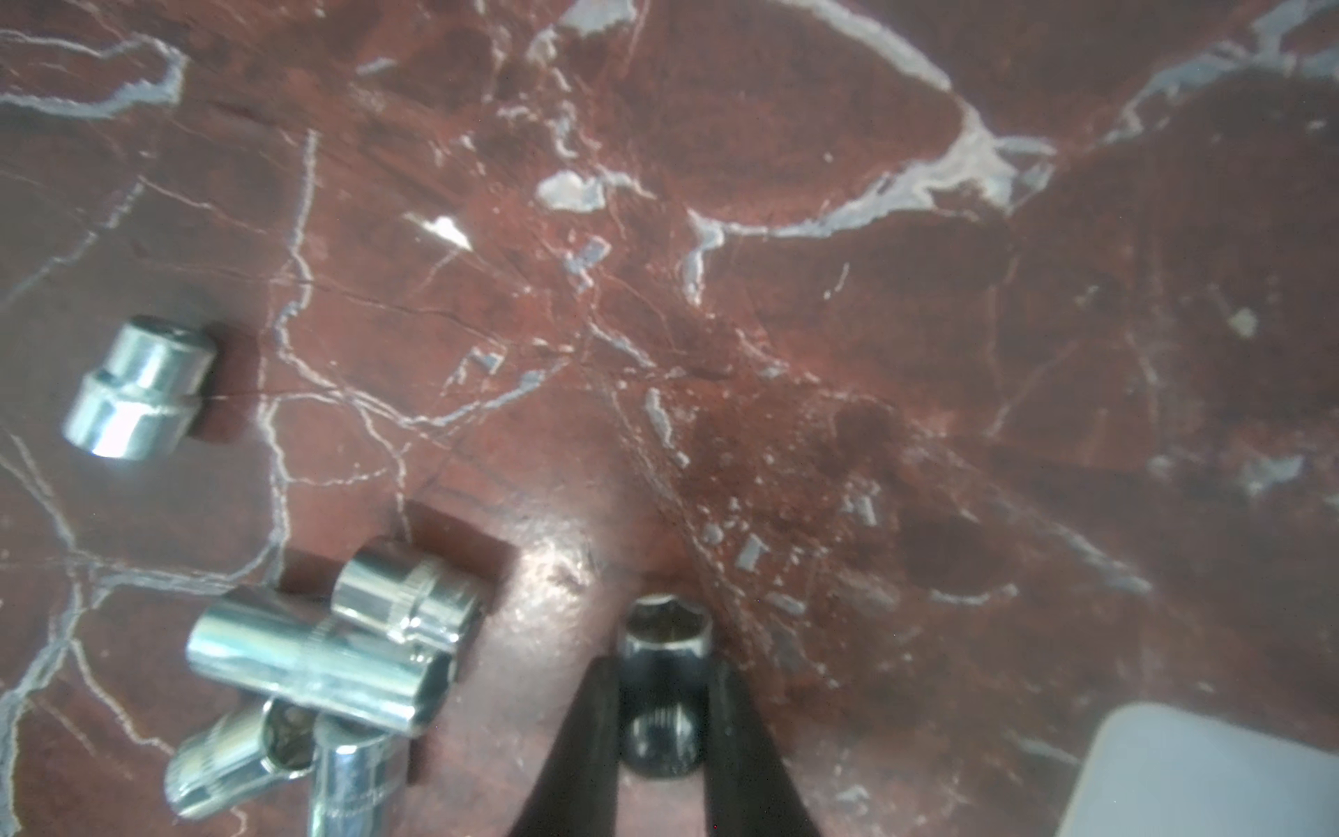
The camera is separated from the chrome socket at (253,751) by 9.3cm.
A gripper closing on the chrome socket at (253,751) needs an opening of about 1.6cm.
